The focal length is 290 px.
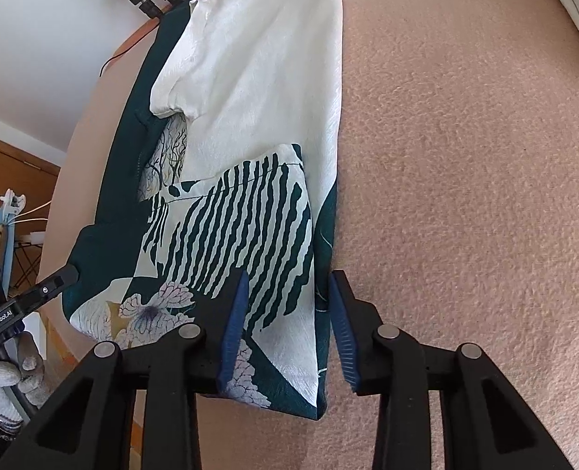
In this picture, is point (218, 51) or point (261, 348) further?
point (218, 51)

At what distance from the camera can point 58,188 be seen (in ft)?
1.40

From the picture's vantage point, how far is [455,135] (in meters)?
0.11

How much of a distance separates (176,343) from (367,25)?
0.669 feet

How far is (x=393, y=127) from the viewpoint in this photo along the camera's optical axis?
129 millimetres

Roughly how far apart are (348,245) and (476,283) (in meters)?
0.06

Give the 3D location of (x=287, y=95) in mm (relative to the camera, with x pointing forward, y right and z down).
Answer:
(161, -1, -86)

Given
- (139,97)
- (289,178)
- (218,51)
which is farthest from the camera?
(139,97)

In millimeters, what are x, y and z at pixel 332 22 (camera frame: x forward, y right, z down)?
(156, 31, -146)

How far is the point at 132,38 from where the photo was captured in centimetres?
43.4

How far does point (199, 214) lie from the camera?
0.556ft

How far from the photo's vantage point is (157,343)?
2.91 inches

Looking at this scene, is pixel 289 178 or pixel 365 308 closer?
pixel 365 308

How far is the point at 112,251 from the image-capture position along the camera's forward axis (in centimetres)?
20.4

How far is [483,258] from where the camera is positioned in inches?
3.96

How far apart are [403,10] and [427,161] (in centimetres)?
11.8

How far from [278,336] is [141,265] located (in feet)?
0.39

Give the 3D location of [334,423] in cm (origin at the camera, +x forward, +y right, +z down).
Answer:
(11.4, 2.1, 9.1)

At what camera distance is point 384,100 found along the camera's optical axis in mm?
134

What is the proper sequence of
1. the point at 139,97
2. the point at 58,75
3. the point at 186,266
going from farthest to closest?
the point at 58,75, the point at 139,97, the point at 186,266

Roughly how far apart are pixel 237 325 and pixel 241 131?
0.12 meters

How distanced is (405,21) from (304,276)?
0.17m

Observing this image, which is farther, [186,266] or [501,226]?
[186,266]
